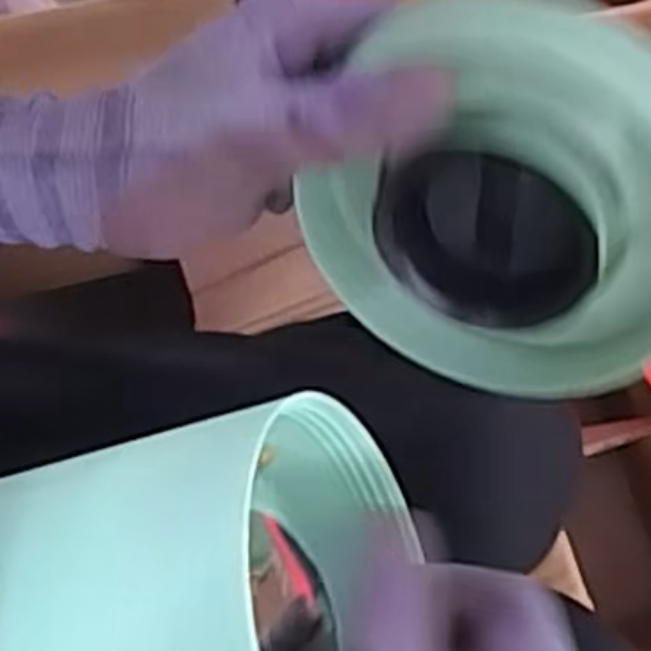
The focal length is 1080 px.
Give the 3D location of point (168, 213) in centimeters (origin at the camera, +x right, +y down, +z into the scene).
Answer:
(-4.8, -3.4, 32.7)

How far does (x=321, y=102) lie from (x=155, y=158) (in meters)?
0.051

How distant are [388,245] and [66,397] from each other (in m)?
0.150

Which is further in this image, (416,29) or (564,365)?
(564,365)

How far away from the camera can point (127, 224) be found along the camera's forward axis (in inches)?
12.99

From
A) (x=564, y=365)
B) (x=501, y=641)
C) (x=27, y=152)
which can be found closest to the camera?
(x=501, y=641)

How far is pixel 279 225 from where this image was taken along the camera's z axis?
2.108ft

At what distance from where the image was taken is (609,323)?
13.33 inches

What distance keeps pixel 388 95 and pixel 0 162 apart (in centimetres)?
11.7

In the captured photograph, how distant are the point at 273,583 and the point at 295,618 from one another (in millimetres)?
12

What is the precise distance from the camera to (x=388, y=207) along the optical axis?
321 millimetres

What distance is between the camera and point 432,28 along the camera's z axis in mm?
294

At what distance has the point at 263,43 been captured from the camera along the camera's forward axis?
31.5 centimetres

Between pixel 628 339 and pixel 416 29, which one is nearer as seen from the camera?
pixel 416 29

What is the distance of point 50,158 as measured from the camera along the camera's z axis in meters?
0.311

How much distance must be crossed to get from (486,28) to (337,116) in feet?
0.148

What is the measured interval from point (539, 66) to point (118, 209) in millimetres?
129

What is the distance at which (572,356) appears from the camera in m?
0.345

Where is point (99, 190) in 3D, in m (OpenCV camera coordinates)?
(-0.067, -0.040, 0.315)

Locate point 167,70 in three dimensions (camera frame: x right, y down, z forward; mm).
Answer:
(-47, -75, 315)

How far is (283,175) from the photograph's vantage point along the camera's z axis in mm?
314

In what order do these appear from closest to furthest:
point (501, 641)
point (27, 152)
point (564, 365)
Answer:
point (501, 641) < point (27, 152) < point (564, 365)

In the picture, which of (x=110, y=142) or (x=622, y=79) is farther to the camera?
(x=110, y=142)
